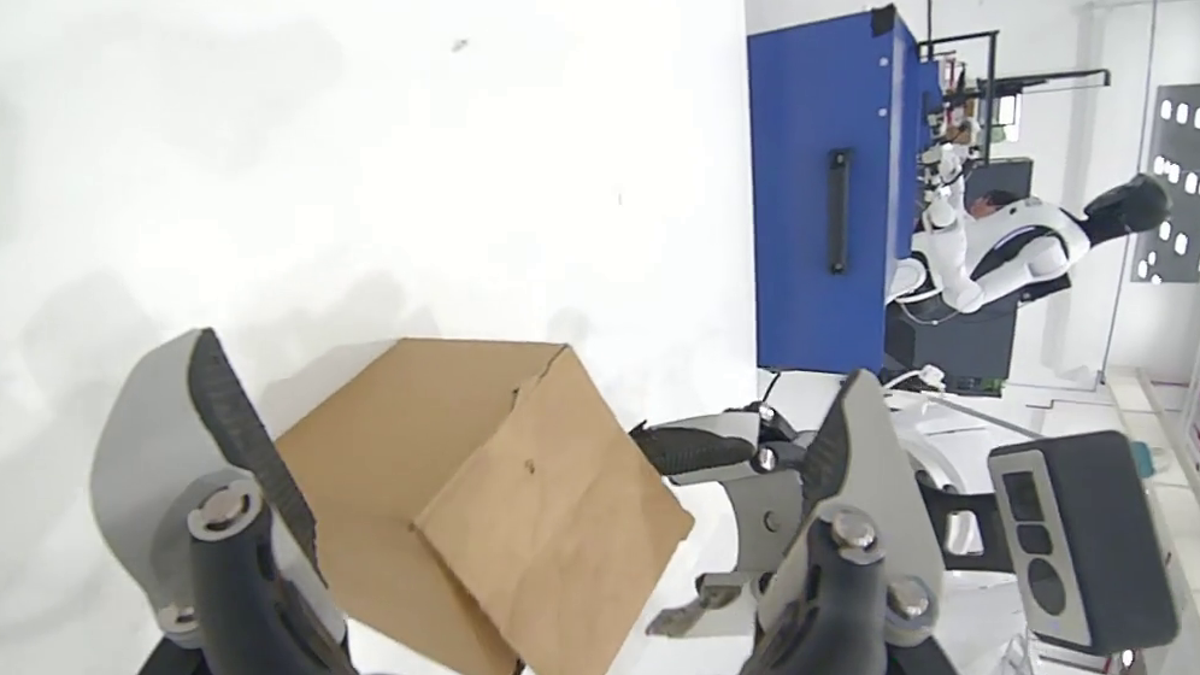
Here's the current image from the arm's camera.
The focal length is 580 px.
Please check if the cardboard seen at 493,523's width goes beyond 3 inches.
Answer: Yes
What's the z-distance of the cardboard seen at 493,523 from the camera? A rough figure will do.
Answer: 15 centimeters
